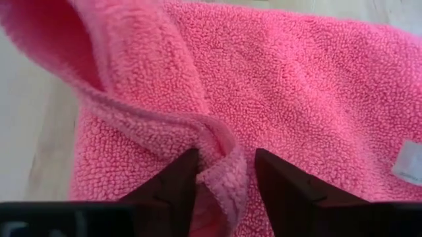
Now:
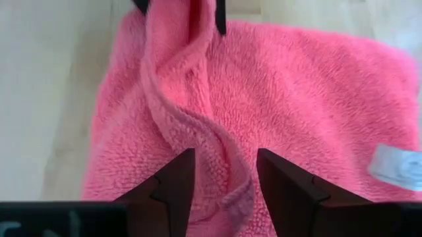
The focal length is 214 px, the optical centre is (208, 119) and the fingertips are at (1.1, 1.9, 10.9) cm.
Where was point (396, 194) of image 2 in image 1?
[421, 196]
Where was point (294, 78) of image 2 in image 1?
[306, 69]
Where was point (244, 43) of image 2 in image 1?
[251, 32]
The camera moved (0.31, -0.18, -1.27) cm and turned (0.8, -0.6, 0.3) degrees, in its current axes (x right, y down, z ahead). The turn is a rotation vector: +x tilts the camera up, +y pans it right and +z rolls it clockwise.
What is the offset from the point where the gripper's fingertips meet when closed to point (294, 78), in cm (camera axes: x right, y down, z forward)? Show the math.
Match in image 1: (306, 69)
Lens distortion: small
With the camera's turn undone = (306, 69) rotated by (-0.8, 0.6, -0.3) degrees = (308, 71)
Parallax in x = 308 - 294 = 14 px
Pixels from centre = 308 - 208 = 100 px
Depth = (focal length * move right - pixels from centre * move ahead) / parallax = (214 * 0.31 - 100 * (-1.27)) / 14 = (66.34 - (-127)) / 14 = 193.34 / 14 = 13.8 cm
Right of the camera = (x - centre x) * depth / focal length = (294 - 208) * 13.8 / 214 = 5.5 cm
Down from the camera = (y - centre y) * depth / focal length = (78 - 119) * 13.8 / 214 = -2.6 cm
Offset = (right, down, depth) - fingertips = (5.5, -2.6, 13.8) - (1.1, 1.9, 10.9) = (4.4, -4.5, 2.9) cm
Is that point where the fingertips would close? no
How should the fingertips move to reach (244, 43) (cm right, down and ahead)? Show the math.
Match in image 1: (251, 32)
Lens distortion: small
With the camera's turn undone = (251, 32) rotated by (-0.8, 0.6, -0.3) degrees = (253, 35)
Parallax in x = 253 - 244 = 9 px, too small to triangulate
Depth ≈ 15.0 cm
Right of the camera = (x - centre x) * depth / focal length = (244 - 208) * 15.0 / 214 = 2.5 cm
Down from the camera = (y - centre y) * depth / focal length = (43 - 119) * 15.0 / 214 = -5.3 cm
Offset = (right, down, depth) - fingertips = (2.5, -5.3, 15.0) - (1.1, 1.9, 10.9) = (1.4, -7.2, 4.1) cm
Is that point where the fingertips would close? no
